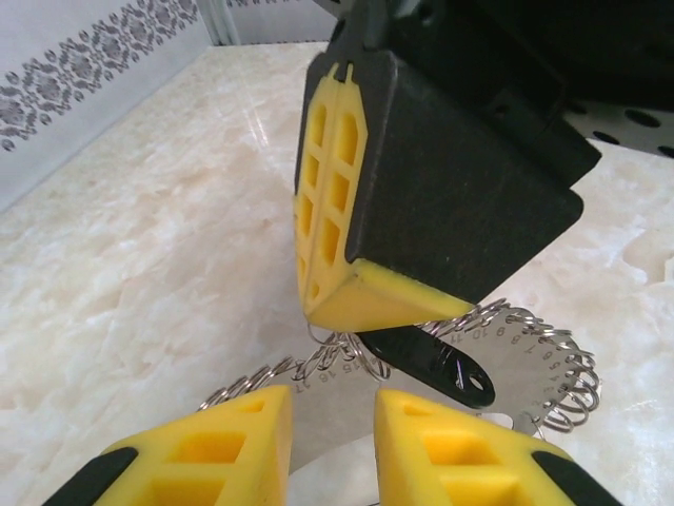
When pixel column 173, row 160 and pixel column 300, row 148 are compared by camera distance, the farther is pixel column 173, row 160.
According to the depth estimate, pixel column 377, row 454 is 0.09 m from the camera.
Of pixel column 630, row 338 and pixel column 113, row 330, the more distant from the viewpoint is pixel column 113, row 330.
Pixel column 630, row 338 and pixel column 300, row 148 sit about 0.23 m from each other.
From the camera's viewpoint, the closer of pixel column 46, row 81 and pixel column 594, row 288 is pixel column 594, row 288.
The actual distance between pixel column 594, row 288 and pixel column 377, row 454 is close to 0.23 m.
